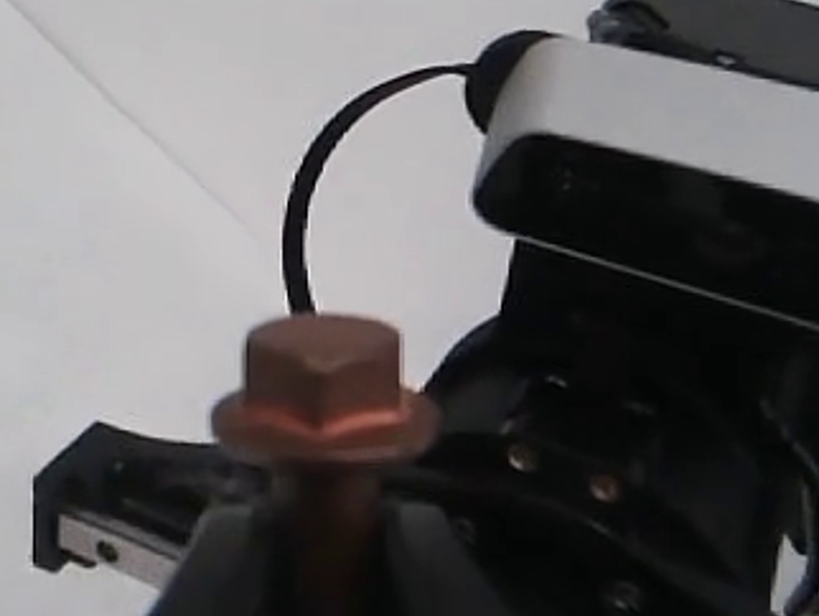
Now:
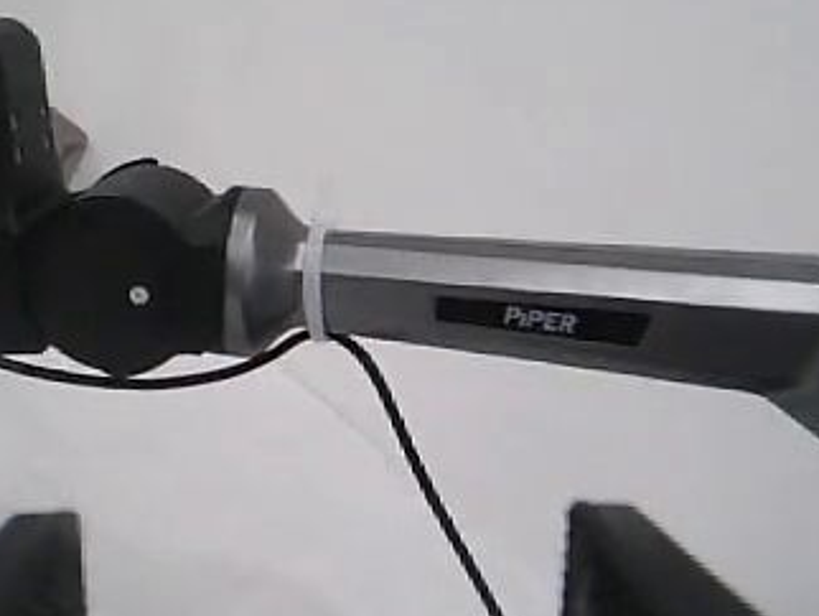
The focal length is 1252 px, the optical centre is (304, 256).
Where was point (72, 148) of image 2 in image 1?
out of view
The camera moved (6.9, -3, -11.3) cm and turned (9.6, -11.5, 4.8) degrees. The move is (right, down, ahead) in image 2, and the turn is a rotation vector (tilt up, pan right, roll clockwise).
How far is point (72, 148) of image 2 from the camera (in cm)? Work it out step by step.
In image 1: out of view, so can't triangulate
Depth ~ 99.9 cm
